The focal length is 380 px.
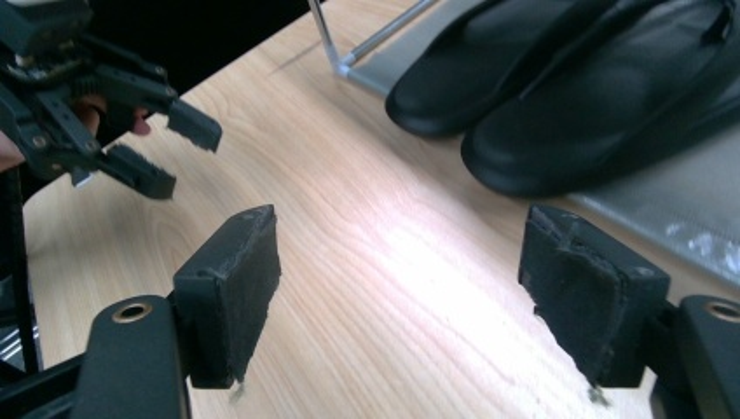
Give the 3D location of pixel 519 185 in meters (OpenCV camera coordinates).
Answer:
(0.096, -0.015, 0.242)

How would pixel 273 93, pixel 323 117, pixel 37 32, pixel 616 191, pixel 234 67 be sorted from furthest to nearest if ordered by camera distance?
pixel 234 67 > pixel 273 93 > pixel 323 117 > pixel 616 191 > pixel 37 32

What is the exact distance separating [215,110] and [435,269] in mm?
319

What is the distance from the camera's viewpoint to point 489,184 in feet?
0.822

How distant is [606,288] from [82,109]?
13.03 inches

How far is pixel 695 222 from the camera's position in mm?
233

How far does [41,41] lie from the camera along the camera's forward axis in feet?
0.725

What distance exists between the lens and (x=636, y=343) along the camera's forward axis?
70mm

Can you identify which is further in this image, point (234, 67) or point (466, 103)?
point (234, 67)

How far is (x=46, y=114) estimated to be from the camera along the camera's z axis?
8.66 inches

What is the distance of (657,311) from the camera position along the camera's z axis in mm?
68

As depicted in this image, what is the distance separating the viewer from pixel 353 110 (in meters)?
0.374

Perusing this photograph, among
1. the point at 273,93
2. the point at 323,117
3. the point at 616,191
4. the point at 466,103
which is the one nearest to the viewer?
the point at 616,191

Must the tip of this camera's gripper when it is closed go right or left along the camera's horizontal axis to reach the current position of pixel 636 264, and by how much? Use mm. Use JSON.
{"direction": "right", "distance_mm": 40}

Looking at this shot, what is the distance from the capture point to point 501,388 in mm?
214

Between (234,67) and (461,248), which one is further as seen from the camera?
(234,67)

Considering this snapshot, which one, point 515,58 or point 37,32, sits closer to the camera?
point 37,32

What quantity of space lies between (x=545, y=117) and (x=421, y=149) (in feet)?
0.329

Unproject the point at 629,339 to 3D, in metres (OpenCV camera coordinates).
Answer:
(0.048, 0.024, 0.070)

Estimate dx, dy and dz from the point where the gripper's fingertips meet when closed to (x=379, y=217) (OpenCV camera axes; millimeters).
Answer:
(-1, 0, 185)

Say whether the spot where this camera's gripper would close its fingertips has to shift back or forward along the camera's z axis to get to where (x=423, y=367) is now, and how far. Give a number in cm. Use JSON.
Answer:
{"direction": "forward", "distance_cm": 11.7}

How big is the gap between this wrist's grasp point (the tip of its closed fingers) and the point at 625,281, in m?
0.059

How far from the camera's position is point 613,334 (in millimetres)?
70

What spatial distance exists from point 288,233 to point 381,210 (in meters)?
0.078

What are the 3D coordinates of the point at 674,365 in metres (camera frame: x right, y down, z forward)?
(0.051, 0.026, 0.063)

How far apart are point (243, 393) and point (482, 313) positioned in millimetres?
164

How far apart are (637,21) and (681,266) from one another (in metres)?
0.199
